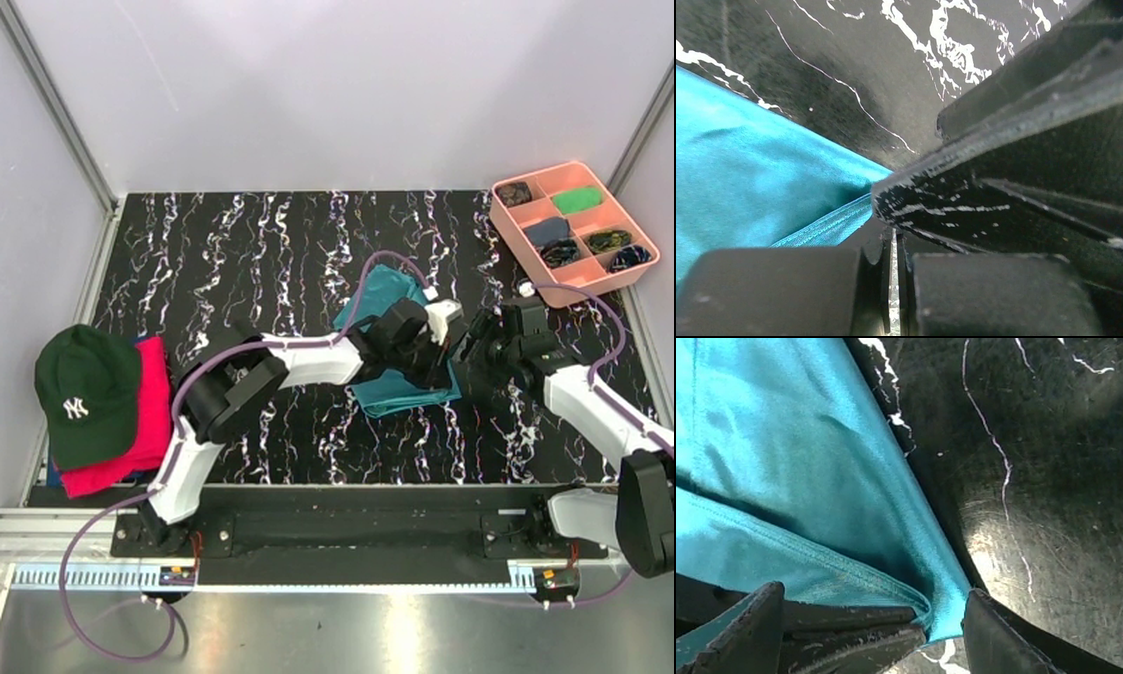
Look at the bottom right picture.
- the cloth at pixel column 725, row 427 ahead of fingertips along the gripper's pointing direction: 5 in
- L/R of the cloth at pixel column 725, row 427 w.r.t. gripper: Left
